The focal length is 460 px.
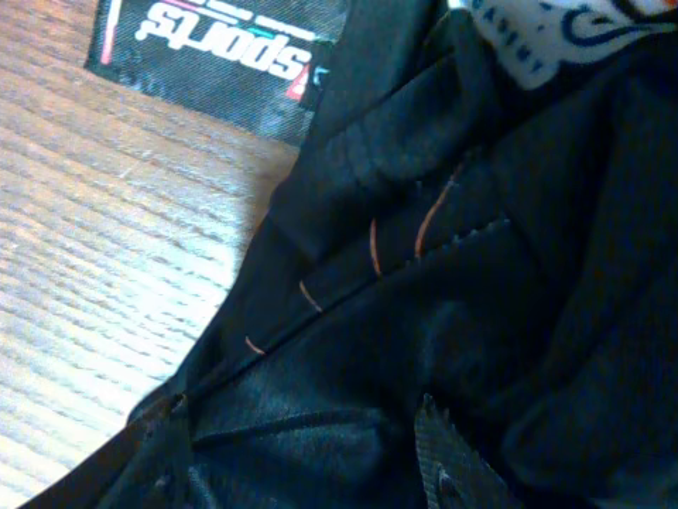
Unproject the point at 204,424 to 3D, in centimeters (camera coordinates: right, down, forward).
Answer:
(-2.9, 3.7, 9.7)

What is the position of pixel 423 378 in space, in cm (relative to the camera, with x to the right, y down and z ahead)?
(1.7, 2.5, 9.3)

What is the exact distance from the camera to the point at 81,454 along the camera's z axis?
109 millimetres

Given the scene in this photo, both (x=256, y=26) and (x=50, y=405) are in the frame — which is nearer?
(x=256, y=26)

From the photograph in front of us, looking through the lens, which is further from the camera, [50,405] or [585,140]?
[50,405]

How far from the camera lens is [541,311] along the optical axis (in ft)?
0.287

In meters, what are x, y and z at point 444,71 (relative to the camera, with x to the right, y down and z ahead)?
(0.018, -0.032, 0.082)

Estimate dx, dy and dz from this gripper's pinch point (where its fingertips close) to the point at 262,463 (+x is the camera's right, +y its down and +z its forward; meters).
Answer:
(-0.009, 0.012, 0.005)

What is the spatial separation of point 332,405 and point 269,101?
0.203 ft

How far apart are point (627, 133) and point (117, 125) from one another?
9.3cm

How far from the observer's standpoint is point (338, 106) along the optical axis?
0.085m

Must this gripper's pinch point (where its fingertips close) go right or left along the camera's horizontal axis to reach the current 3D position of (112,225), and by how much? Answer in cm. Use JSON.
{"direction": "left", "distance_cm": 4.0}

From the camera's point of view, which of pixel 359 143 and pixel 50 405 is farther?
pixel 50 405

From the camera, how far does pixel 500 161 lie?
0.273 ft

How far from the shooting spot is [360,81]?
0.275 ft

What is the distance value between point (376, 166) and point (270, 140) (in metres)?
0.021

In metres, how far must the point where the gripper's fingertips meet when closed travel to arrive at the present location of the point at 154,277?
0.043

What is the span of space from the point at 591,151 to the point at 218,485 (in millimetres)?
100

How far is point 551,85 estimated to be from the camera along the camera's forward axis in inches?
3.21

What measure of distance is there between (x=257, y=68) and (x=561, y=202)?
6.0 cm

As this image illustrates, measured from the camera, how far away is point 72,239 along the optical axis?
9.6 centimetres

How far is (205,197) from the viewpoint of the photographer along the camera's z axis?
92mm

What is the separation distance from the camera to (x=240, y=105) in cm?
8.7
